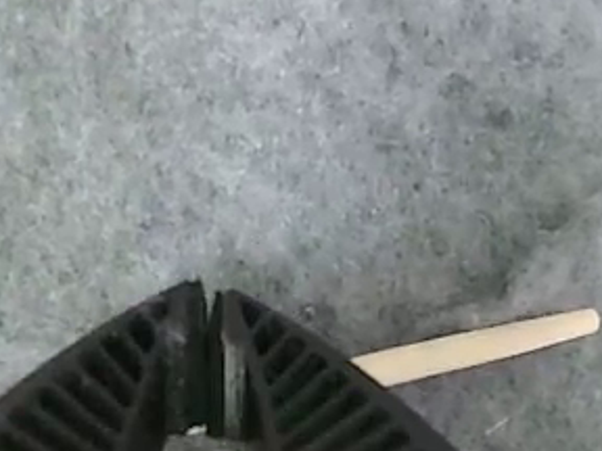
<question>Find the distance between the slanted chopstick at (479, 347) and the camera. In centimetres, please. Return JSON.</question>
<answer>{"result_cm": 16.3}</answer>
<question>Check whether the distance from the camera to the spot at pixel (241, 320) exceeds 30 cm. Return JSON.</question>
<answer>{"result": false}</answer>
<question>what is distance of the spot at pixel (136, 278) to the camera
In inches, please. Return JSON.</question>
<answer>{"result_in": 5.9}</answer>
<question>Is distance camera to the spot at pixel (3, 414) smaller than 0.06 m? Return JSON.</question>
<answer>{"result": false}</answer>
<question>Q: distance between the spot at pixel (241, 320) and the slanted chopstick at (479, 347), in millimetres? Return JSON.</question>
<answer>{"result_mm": 55}</answer>
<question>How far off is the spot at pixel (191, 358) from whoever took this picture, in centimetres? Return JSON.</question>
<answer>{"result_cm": 12.2}</answer>
